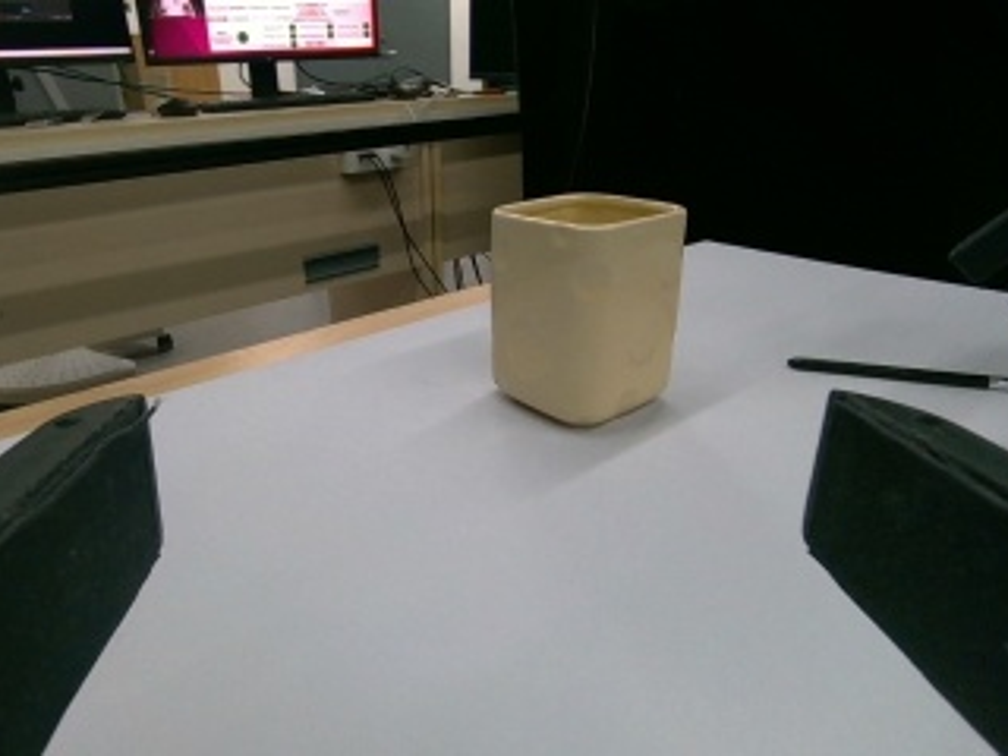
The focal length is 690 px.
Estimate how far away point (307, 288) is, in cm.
165.3
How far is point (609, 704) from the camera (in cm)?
20.9
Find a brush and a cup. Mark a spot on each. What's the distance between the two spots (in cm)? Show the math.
Brush: at (902, 376), depth ≈ 40.2 cm
Cup: at (590, 310), depth ≈ 33.4 cm
Gap across the image ≈ 20.7 cm
Depth gap = 40.2 - 33.4 = 6.8 cm
Total distance = √(gap across the image² + depth gap²) = √(20.7² + 6.8²) = 21.8 cm
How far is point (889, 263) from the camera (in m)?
0.92
